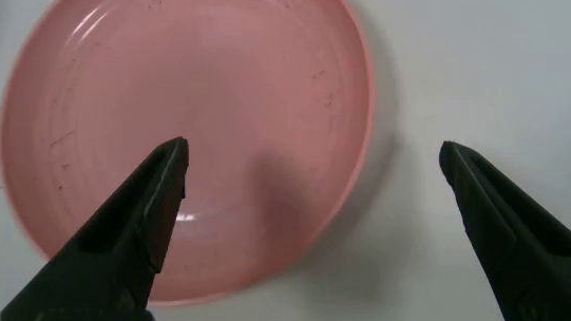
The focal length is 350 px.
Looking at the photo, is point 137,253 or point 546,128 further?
point 546,128

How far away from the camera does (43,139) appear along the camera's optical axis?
6.92 inches

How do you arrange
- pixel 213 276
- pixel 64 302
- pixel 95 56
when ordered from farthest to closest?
pixel 95 56
pixel 213 276
pixel 64 302

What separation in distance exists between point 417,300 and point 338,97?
0.10m

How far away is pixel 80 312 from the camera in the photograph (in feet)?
0.21

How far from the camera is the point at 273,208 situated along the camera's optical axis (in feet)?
0.52

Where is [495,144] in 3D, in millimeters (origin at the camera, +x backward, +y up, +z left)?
(-161, 8, -100)

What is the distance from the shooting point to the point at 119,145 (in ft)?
0.59

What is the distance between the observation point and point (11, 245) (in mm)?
175

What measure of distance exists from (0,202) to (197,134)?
110 millimetres

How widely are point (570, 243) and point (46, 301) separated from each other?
11.2cm

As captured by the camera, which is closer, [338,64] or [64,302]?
[64,302]

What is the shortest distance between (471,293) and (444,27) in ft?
0.43

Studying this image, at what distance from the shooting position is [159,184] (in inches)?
3.89

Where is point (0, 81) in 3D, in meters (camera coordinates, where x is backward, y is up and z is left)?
(-0.202, 0.046, 0.167)

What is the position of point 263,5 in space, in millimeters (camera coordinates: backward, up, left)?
(-181, 82, 12)

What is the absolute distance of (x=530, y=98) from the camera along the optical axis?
0.16 m

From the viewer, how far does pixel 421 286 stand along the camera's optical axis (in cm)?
14.9

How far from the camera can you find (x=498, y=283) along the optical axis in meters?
0.09

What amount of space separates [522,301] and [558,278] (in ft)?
0.05

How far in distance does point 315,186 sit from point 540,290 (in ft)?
0.30

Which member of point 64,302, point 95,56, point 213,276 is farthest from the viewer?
point 95,56
